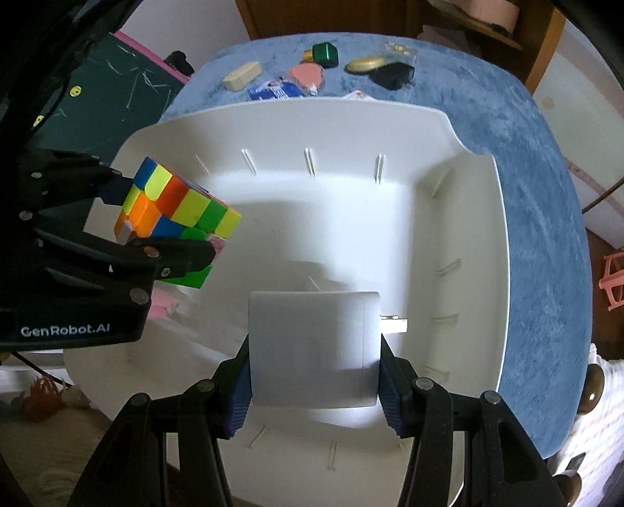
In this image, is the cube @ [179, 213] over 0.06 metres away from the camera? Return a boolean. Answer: true
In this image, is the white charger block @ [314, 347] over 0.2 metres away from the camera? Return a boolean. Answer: false
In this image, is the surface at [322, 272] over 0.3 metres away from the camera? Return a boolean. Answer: false
